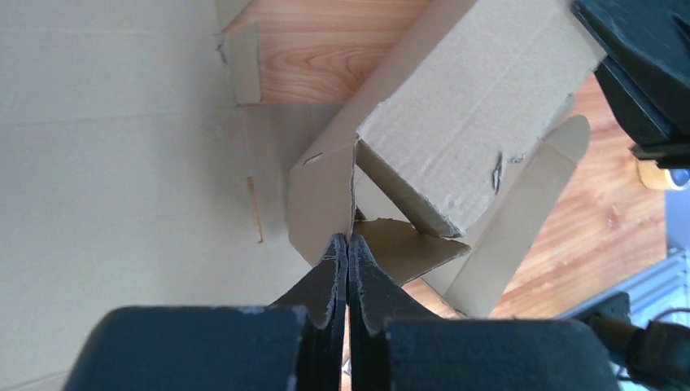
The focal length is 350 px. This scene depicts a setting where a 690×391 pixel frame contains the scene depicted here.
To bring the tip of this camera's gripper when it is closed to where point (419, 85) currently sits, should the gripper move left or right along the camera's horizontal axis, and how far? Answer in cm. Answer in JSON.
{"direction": "right", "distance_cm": 2.8}

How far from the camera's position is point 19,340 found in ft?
0.82

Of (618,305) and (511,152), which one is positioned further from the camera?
(618,305)

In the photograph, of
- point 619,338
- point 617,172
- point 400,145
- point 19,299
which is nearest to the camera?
point 400,145

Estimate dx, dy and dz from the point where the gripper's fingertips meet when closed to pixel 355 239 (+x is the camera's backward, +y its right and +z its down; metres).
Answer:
(0.014, 0.003, -0.002)

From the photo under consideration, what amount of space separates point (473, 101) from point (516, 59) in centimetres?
2.6

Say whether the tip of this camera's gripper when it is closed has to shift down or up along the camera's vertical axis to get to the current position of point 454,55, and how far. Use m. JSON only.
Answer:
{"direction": "up", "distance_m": 0.075}

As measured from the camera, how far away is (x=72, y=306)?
0.26 m

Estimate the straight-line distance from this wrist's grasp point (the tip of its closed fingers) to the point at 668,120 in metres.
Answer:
0.15

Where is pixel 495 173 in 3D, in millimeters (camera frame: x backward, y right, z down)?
(-137, 56, -10)

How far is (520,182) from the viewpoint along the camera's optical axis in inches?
17.85

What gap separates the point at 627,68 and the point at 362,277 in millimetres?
148

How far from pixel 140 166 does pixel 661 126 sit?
32.6 cm

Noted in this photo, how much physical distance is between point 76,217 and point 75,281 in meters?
0.05

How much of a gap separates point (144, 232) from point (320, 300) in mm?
252

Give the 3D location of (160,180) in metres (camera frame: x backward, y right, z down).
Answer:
(-0.280, -0.153, -0.015)

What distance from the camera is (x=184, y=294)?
11.54 inches

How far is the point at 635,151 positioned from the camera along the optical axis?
0.620ft

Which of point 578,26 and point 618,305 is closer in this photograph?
point 578,26

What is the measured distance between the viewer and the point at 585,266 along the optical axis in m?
0.54

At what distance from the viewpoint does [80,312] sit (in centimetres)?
26.3

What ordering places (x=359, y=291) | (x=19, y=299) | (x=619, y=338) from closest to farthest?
(x=359, y=291), (x=19, y=299), (x=619, y=338)

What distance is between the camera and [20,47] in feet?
0.78

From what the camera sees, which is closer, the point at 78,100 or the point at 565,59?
the point at 565,59

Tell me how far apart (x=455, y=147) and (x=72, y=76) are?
275mm

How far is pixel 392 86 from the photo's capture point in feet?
0.50

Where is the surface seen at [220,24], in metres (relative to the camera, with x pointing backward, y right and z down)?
(-0.290, -0.108, -0.144)
